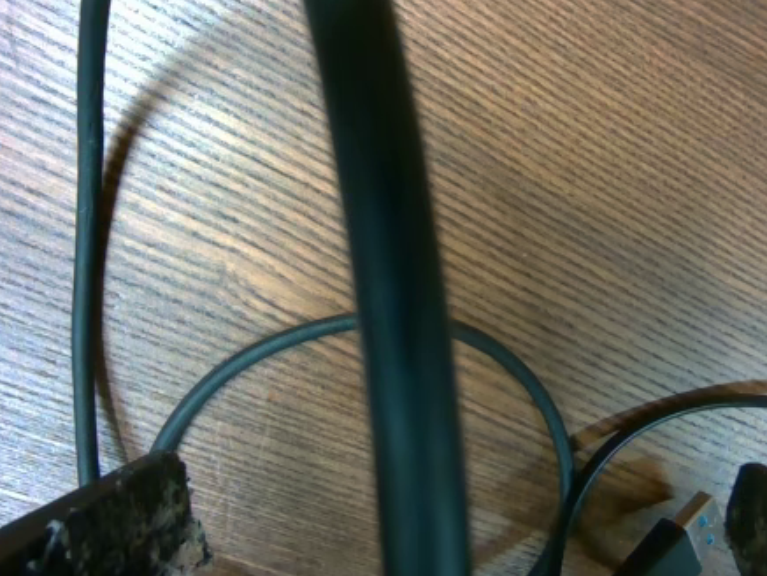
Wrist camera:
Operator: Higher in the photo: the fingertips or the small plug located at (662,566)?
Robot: In the photo, the fingertips appear higher than the small plug located at (662,566).
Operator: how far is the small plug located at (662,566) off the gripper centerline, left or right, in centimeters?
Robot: Around 5.1cm right.
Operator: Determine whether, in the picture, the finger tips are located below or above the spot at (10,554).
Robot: The finger tips appear above the spot at (10,554) in the picture.
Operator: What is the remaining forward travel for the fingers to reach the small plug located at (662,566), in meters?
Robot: Approximately 0.027m.
